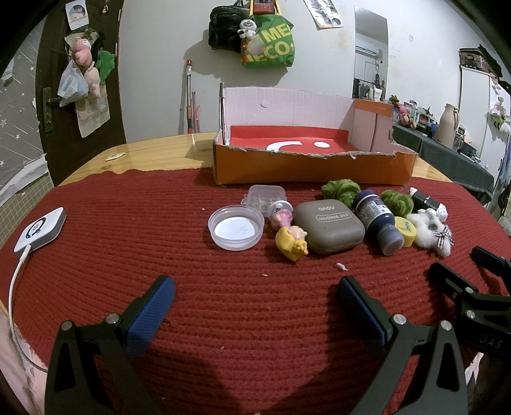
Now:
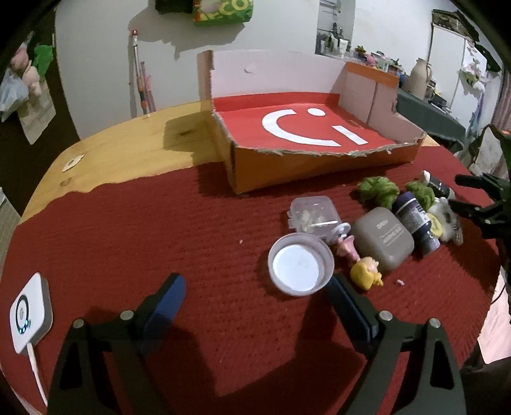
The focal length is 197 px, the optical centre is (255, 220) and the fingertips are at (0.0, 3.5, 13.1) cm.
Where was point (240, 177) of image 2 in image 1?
[219, 170]
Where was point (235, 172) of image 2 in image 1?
[216, 166]
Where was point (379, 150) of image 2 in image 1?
[342, 155]
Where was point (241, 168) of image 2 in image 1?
[220, 161]
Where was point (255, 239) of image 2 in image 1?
[215, 209]
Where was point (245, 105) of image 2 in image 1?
[258, 134]
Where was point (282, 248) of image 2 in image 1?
[228, 216]
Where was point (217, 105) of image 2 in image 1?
[233, 132]
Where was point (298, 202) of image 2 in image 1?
[255, 188]
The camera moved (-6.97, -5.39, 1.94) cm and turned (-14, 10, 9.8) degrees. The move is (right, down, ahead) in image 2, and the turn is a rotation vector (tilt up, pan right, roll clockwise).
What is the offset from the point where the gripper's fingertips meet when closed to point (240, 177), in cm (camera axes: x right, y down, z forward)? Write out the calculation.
Same point in image 1: (219, 170)
Lens distortion: small
With the camera's turn undone = (219, 170) rotated by (14, -10, -9.8) degrees = (162, 121)
Parallax in x = 162 − 240 = -78 px
Pixels from centre = 162 − 255 = -93 px
Depth = (focal length × move right − pixels from centre × move ahead) ÷ parallax = (197 × (-6.97) − (-93) × 1.94) ÷ (-78) = (-1373.09 − (-180.42)) ÷ (-78) = -1192.67 ÷ (-78) = 15.3 cm
Right of the camera = (x − centre x) × depth ÷ focal length = (240 − 255) × 15.3 ÷ 197 = -1.2 cm
Down from the camera = (y − centre y) × depth ÷ focal length = (177 − 220) × 15.3 ÷ 197 = -3.3 cm
Offset = (right, down, depth) − fingertips = (-1.2, -3.3, 15.3) − (0.0, 3.5, 13.1) = (-1.2, -6.8, 2.2) cm
Would closing now pinch that exact spot? no
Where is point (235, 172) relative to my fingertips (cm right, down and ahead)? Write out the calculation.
Same point in image 1: (216, 166)
Lens distortion: small
With the camera's turn undone = (216, 166) rotated by (14, -10, -9.8) degrees = (157, 117)
Parallax in x = 157 − 235 = -78 px
Pixels from centre = 157 − 255 = -98 px
Depth = (focal length × move right − pixels from centre × move ahead) ÷ parallax = (197 × (-6.97) − (-98) × 1.94) ÷ (-78) = (-1373.09 − (-190.12)) ÷ (-78) = -1182.97 ÷ (-78) = 15.2 cm
Right of the camera = (x − centre x) × depth ÷ focal length = (235 − 255) × 15.2 ÷ 197 = -1.5 cm
Down from the camera = (y − centre y) × depth ÷ focal length = (172 − 220) × 15.2 ÷ 197 = -3.7 cm
Offset = (right, down, depth) − fingertips = (-1.5, -3.7, 15.2) − (0.0, 3.5, 13.1) = (-1.5, -7.2, 2.1) cm
Would closing now pinch that exact spot? no
